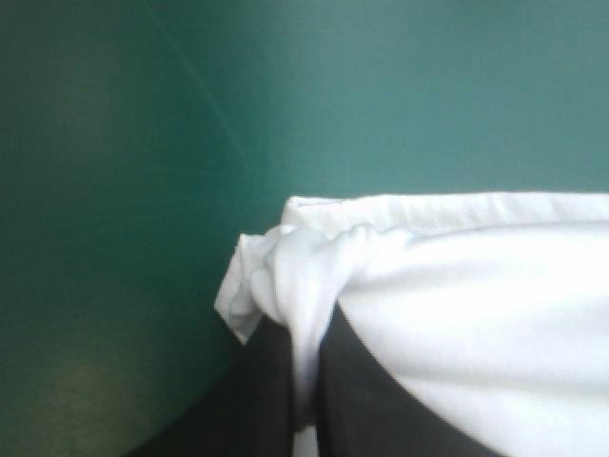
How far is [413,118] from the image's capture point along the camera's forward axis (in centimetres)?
18.0

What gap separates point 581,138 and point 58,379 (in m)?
0.205

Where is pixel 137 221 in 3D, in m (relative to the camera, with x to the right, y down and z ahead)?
(-0.059, 0.006, 0.170)

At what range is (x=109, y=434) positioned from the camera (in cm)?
15.5

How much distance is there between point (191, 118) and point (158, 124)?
0.013m

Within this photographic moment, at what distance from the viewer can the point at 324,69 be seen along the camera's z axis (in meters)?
0.185

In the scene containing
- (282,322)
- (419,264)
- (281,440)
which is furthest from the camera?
(419,264)

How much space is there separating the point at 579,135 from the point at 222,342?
0.498ft

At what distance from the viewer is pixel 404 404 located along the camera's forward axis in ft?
0.234

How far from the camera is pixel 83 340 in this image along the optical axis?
0.162 m

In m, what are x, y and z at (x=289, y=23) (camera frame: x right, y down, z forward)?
(-0.004, -0.073, 0.190)

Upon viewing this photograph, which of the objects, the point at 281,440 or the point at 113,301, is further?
the point at 113,301

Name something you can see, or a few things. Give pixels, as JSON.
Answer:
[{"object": "T-shirt", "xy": [475, 315]}]

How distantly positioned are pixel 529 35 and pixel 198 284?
0.527 feet

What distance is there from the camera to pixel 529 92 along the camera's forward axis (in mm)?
183

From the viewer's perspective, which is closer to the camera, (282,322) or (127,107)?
(282,322)

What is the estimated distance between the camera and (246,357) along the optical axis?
86 mm

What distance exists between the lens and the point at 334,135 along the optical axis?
7.03 inches
